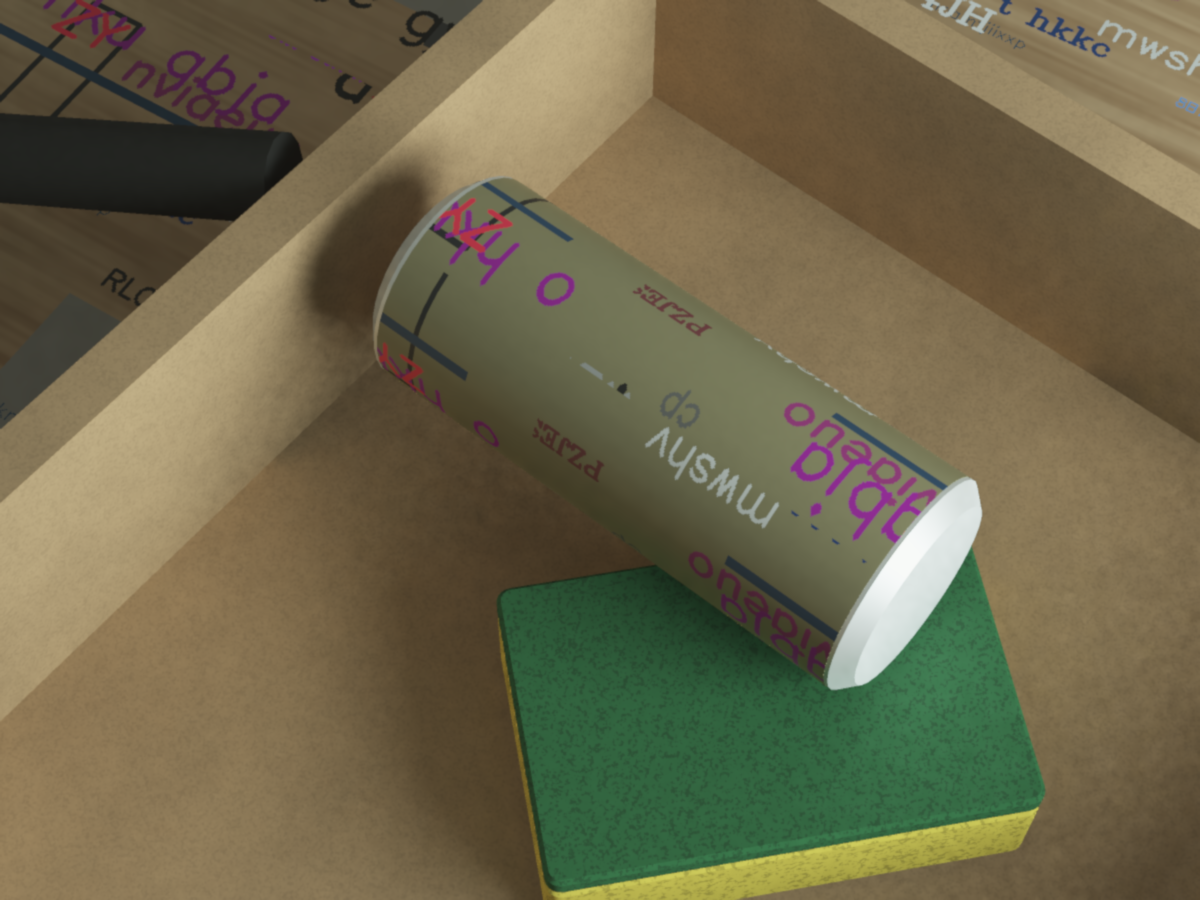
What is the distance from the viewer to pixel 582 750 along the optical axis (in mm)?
462

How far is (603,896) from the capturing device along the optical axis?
45.8 centimetres

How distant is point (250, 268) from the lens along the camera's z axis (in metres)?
0.48

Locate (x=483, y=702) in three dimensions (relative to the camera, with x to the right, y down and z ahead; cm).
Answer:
(-2.7, 5.9, 50.2)

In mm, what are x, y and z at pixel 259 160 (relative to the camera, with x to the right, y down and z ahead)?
(-77, -66, 492)

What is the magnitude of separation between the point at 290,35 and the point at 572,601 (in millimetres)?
214

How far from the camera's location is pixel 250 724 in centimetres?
49.9

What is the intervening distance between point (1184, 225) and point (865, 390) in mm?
95

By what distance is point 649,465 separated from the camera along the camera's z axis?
0.45 meters

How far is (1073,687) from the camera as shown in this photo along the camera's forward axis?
50.4 centimetres

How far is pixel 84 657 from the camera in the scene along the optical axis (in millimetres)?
507

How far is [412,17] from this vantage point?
61.2cm

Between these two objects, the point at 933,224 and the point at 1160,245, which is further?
the point at 933,224

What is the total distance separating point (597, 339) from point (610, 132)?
14.5 centimetres

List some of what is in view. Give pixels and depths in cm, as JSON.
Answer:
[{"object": "sponge", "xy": [752, 745], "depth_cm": 46.3}]

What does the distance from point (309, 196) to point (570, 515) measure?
10.2 cm

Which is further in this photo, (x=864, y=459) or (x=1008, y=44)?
(x=1008, y=44)

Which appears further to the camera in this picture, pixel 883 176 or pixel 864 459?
pixel 883 176
